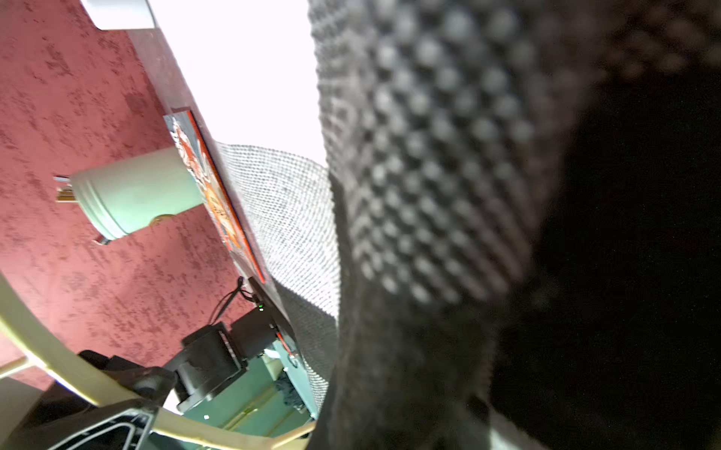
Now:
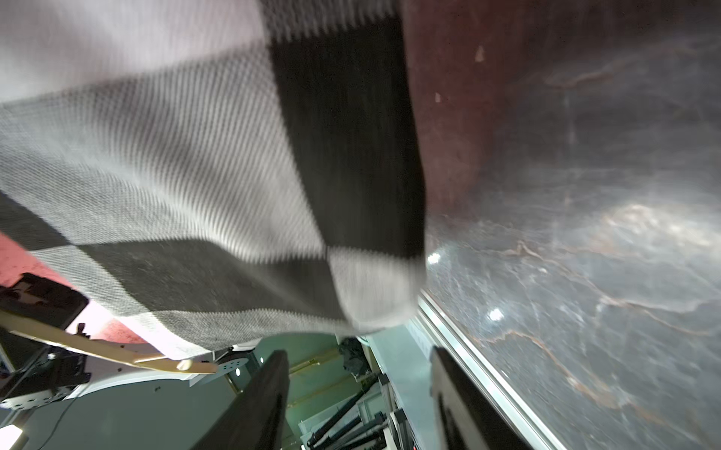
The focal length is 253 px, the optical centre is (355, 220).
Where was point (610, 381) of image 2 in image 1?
out of view
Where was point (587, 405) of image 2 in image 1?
out of view
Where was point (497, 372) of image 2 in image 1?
out of view
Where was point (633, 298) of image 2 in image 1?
out of view
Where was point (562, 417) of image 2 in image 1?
out of view
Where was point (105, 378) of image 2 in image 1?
out of view
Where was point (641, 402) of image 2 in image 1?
out of view
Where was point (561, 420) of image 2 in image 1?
out of view
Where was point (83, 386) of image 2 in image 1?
out of view
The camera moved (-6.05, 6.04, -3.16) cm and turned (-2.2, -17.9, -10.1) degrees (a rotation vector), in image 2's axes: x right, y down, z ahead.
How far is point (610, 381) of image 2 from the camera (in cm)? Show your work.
Match in image 1: out of view, so can't triangulate
Depth: about 13.3 cm
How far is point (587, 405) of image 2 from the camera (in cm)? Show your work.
Match in image 1: out of view, so can't triangulate
Depth: about 15.0 cm
